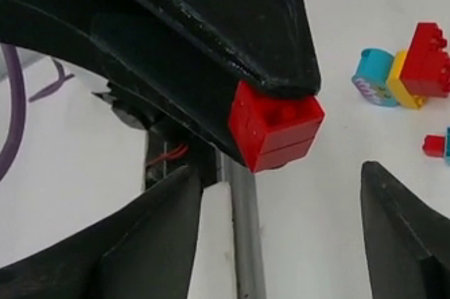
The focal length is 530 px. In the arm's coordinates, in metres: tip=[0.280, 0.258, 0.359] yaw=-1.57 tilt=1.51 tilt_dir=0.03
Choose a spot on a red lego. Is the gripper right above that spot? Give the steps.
Red lego: at (274, 129)
Where the gripper would land: (280, 175)
Error right in the picture ~ 0.012 m
Error up in the picture ~ -0.004 m
Picture right, in the arm's axes = (cos(yaw), sin(yaw)) = (cos(-1.57), sin(-1.57)) = (0.001, -1.000)
Picture up, in the arm's axes = (-sin(yaw), cos(yaw)) = (1.000, 0.001)
Move = error right * picture right + error up * picture up = 0.012 * (0.001, -1.000) + (-0.004) * (1.000, 0.001) = (-0.004, -0.012) m
New position = tip + move = (0.280, 0.258) + (-0.004, -0.012) = (0.276, 0.246) m
Distance to move = sqrt((-0.004)**2 + (-0.012)**2) = 0.013 m
Lined up (within 0.02 m)? 0.013 < 0.02, so yes
